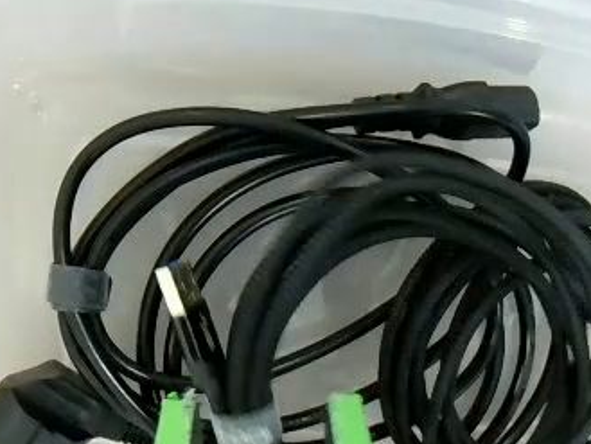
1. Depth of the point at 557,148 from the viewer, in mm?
249 mm
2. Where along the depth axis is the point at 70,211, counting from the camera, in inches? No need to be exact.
8 in
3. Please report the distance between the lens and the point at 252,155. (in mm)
205 mm
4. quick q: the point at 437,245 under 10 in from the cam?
Yes
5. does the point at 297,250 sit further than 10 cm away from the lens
Yes
